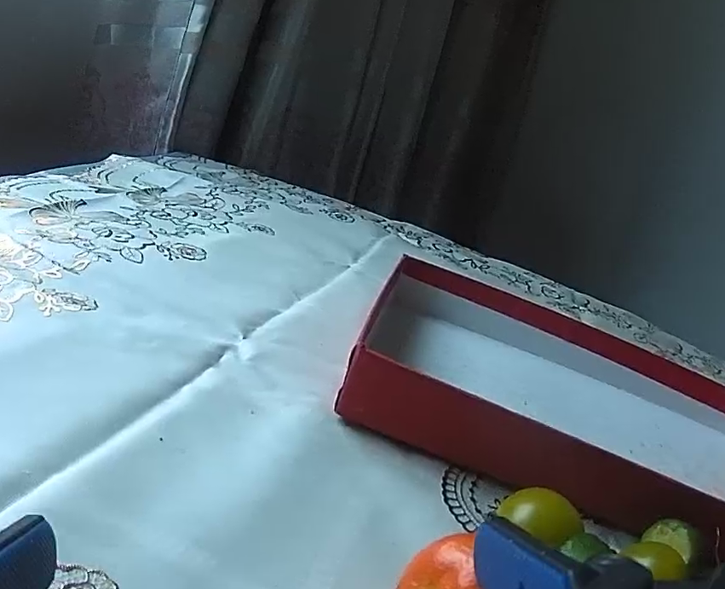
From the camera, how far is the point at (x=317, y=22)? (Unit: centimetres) Its depth is about 82cm.
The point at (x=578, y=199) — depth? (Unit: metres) It's roughly 1.30m from the lens.
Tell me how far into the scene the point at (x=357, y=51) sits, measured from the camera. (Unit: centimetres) Maybe 91cm.
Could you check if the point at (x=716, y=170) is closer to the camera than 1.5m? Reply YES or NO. YES
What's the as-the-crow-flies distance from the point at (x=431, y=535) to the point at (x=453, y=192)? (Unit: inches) Close to 47in.
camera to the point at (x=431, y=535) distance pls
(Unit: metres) Estimated at 0.22m.
